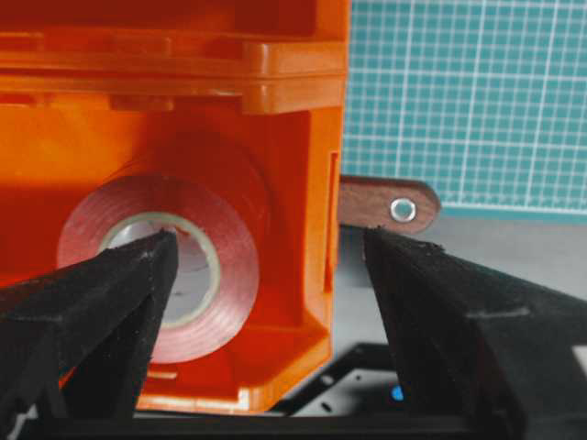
the glossy red vinyl tape at [197, 267] / the surface at [359, 147] distance:
29.0 centimetres
the surface at [475, 232] to the surface at [453, 412] dist:
37.5 centimetres
sensor-to-glossy red vinyl tape at [197, 267] distance:
18.1 centimetres
range to the surface at [359, 147]:
44.9 centimetres
closer to camera (the surface at [448, 395] vs the surface at [306, 404]):
the surface at [448, 395]
